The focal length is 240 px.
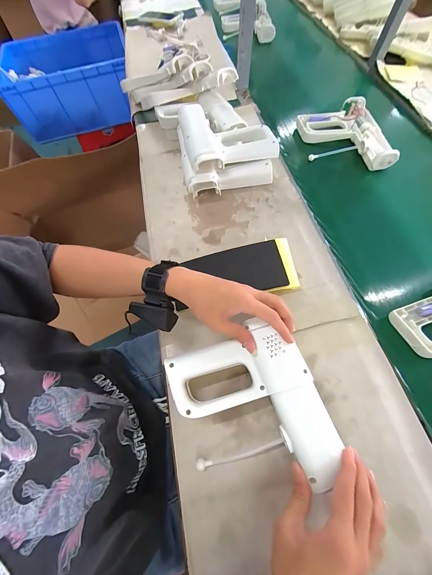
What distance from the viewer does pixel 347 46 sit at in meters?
0.796

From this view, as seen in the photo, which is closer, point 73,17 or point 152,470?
point 152,470

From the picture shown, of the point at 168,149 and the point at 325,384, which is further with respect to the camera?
the point at 168,149

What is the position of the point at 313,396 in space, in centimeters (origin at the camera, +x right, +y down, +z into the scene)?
(12.5, 13.7, 31.7)

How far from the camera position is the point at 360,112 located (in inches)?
24.39

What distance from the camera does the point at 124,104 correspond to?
1.048 metres

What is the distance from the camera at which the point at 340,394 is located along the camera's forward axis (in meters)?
0.367

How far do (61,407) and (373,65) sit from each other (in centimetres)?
117.9

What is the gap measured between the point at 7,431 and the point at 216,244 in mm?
394

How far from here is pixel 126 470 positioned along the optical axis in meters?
0.356

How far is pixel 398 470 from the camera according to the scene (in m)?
0.328

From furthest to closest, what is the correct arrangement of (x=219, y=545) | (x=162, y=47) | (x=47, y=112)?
(x=47, y=112) → (x=162, y=47) → (x=219, y=545)

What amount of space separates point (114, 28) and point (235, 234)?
123.0cm

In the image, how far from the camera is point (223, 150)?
48.6 cm

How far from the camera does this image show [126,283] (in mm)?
353

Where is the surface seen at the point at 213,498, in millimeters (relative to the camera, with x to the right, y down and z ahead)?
(-2, 271, 329)

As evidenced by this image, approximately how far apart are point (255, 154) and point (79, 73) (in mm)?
945

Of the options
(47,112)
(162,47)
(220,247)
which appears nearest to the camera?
(220,247)

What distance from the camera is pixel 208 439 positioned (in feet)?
1.167

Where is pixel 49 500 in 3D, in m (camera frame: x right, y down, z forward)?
(-0.161, 0.206, 0.249)

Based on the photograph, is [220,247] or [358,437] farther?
[220,247]

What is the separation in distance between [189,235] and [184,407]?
0.321 m

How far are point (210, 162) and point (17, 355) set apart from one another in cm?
44.0
